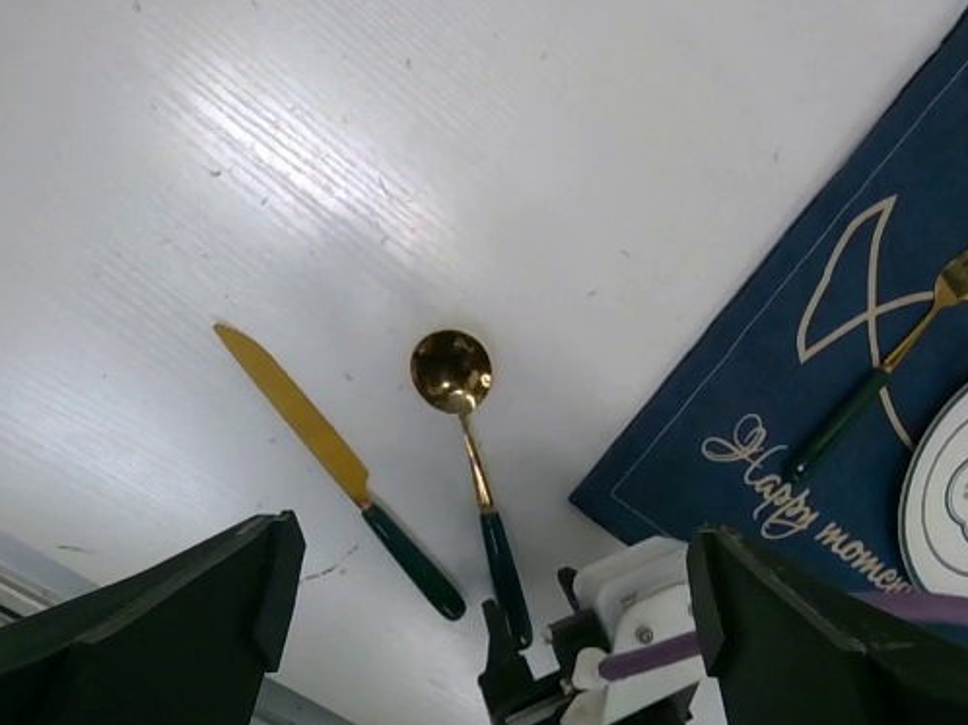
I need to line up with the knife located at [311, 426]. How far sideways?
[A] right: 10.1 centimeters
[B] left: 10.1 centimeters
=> B
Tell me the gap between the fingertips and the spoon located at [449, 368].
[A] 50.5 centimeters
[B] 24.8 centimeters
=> B
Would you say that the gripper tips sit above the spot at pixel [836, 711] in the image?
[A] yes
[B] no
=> A
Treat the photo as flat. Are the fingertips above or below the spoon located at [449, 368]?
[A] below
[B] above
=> A
